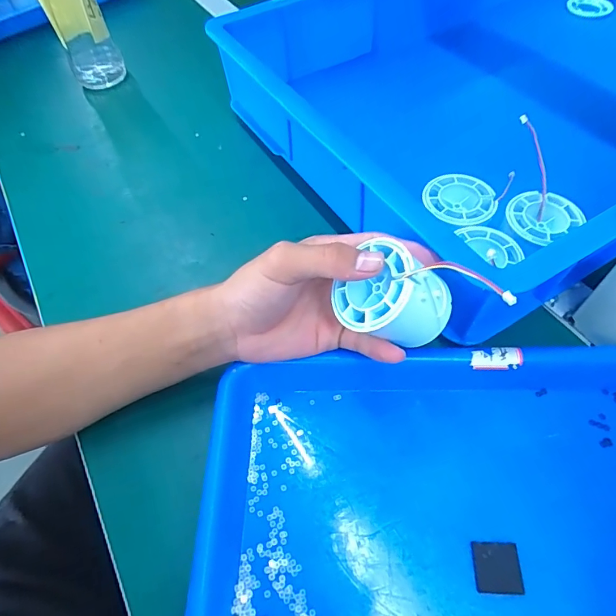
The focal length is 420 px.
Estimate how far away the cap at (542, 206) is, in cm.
31.5
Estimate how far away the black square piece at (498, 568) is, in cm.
23.9
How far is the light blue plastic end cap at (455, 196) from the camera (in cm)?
32.7
